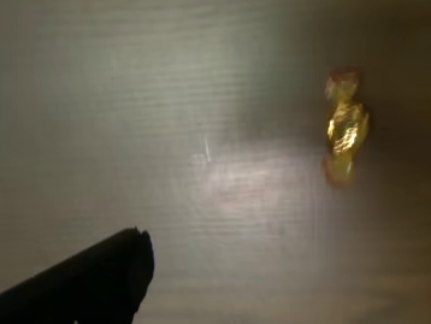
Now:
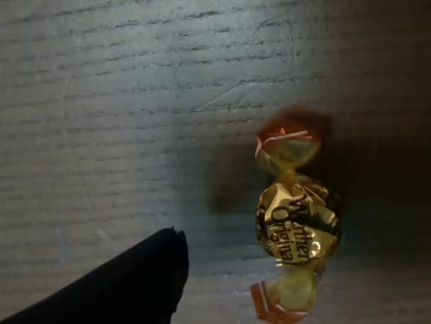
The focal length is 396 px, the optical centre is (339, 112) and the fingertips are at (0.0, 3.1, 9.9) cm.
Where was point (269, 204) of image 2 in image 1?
[333, 113]
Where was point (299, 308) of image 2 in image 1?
[344, 181]
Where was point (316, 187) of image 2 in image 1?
[357, 106]
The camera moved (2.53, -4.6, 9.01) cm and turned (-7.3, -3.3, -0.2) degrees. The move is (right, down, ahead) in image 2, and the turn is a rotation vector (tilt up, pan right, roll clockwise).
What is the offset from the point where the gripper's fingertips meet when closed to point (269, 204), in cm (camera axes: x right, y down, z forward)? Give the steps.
In image 1: (333, 113)
Lens distortion: small
Corrected for the turn = (333, 113) rotated by (7.3, 3.3, 0.2) degrees = (356, 62)
Disparity in y = 62 - 204 = -142 px
Pixels from centre = 62 - 112 = -50 px
Depth = (focal length * move down - pixels from centre * move ahead) / disparity = (396 * (-4.6) - (-50) * 9.01) / (-142) = (-1821.6 - (-450.5)) / (-142) = -1371.1 / (-142) = 9.7 cm
Right of the camera = (x - centre x) * depth / focal length = (269 - 339) * 9.7 / 396 = -1.7 cm
Down from the camera = (y - centre y) * depth / focal length = (204 - 112) * 9.7 / 396 = 2.3 cm
Offset = (right, down, depth) - fingertips = (-1.7, 2.3, 9.7) - (0.0, 3.1, 9.9) = (-1.7, -0.8, -0.2) cm
Would the fingertips close on that exact spot? yes
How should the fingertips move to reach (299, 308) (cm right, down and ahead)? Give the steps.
In image 1: (344, 181)
Lens distortion: small
Corrected for the turn = (344, 181) rotated by (7.3, 3.3, 0.2) degrees = (367, 130)
Disparity in y = 130 - 308 = -178 px
Pixels from centre = 130 - 112 = 18 px
Depth = (focal length * move down - pixels from centre * move ahead) / disparity = (396 * (-4.6) - 18 * 9.01) / (-178) = (-1821.6 - 162.18) / (-178) = -1983.78 / (-178) = 11.1 cm
Right of the camera = (x - centre x) * depth / focal length = (299 - 339) * 11.1 / 396 = -1.1 cm
Down from the camera = (y - centre y) * depth / focal length = (308 - 112) * 11.1 / 396 = 5.5 cm
Offset = (right, down, depth) - fingertips = (-1.1, 5.5, 11.1) - (0.0, 3.1, 9.9) = (-1.1, 2.4, 1.2) cm
Would the fingertips close on that exact spot? no
